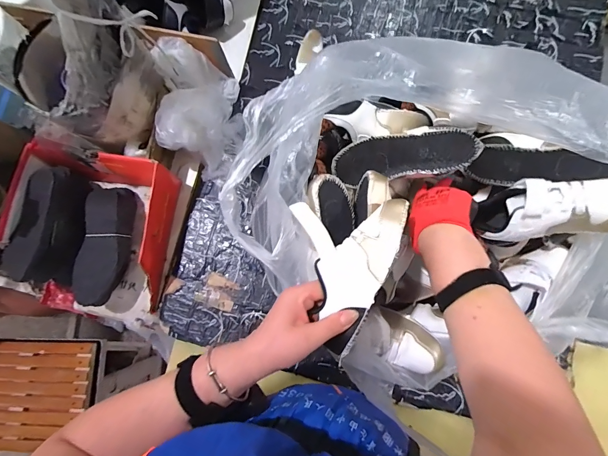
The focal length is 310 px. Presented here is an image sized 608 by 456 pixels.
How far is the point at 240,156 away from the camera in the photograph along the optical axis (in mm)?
332

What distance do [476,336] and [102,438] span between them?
38.6cm

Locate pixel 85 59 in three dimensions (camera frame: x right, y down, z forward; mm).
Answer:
(-323, -249, 464)

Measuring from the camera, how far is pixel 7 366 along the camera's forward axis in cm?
88.0

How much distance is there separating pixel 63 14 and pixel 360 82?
0.413m

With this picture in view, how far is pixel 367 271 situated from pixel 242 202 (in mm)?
375

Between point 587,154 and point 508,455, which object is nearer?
point 508,455

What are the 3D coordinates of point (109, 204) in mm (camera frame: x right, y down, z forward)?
(-379, -46, 608)

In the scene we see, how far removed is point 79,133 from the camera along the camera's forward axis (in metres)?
0.561

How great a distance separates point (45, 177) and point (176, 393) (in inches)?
20.63

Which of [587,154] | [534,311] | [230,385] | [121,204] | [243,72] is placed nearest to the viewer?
[230,385]

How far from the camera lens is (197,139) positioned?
61.4 cm

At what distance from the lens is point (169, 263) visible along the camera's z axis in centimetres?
66.9

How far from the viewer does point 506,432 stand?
0.259 metres

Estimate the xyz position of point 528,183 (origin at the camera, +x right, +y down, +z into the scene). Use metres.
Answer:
(0.285, -0.056, 0.398)

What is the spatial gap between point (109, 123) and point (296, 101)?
0.415 meters

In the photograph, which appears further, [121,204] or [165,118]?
[121,204]

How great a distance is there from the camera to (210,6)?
71.1cm

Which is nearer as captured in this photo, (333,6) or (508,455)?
(508,455)

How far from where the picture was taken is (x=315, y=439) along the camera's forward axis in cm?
32.4

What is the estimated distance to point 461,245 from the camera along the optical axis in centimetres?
35.4

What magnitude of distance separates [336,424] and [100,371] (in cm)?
86.0

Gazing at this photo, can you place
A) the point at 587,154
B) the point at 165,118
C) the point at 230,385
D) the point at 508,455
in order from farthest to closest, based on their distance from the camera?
1. the point at 165,118
2. the point at 587,154
3. the point at 230,385
4. the point at 508,455
